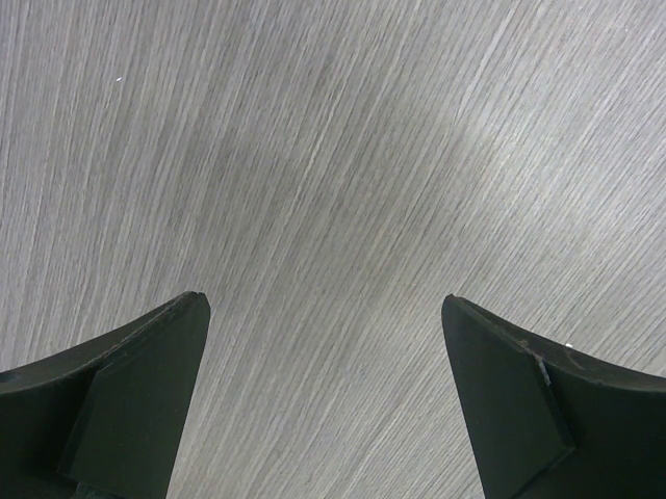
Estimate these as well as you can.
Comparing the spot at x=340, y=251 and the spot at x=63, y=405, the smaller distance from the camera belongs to the spot at x=63, y=405.
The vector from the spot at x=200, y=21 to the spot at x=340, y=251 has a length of 13 cm.
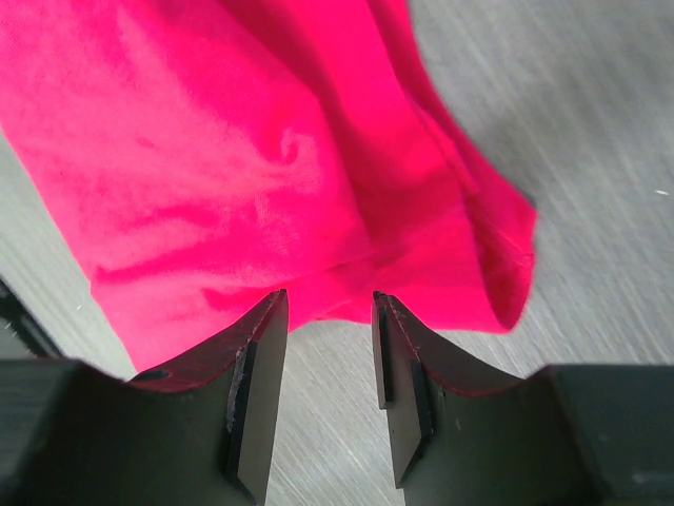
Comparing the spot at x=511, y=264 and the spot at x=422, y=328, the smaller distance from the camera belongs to the spot at x=422, y=328.
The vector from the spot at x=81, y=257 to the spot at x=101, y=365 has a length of 15 cm.
